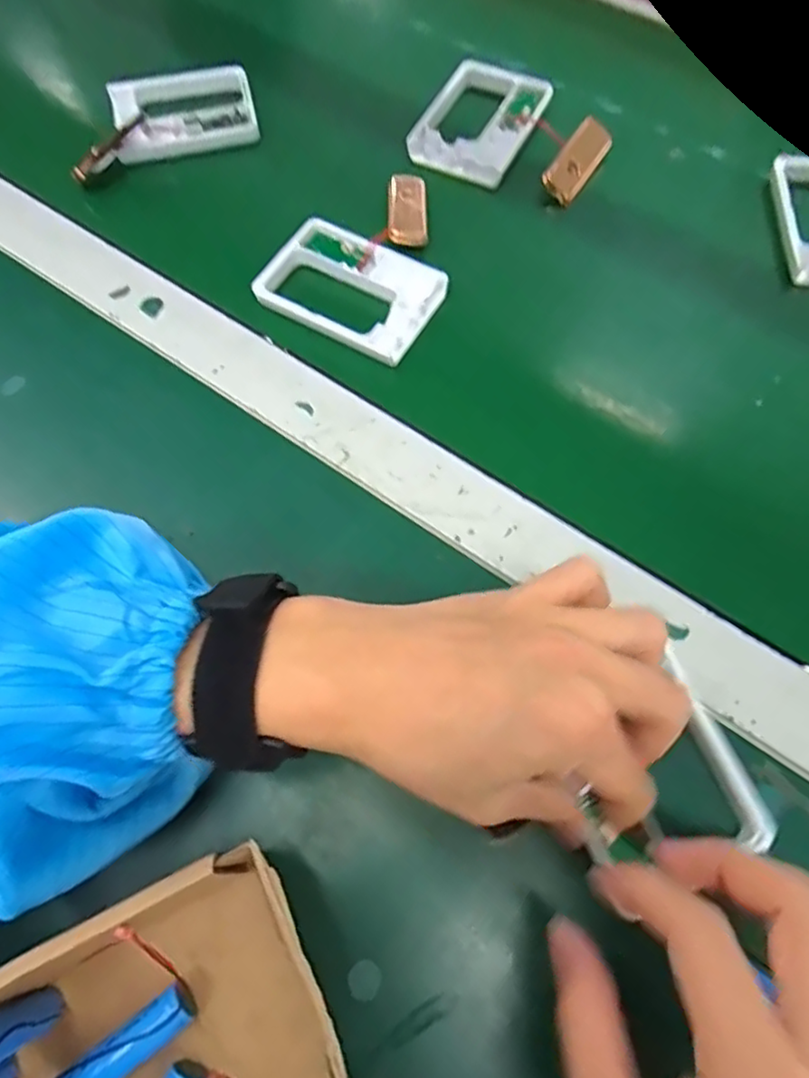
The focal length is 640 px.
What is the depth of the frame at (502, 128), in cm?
43.4
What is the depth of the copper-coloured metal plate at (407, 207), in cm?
39.7
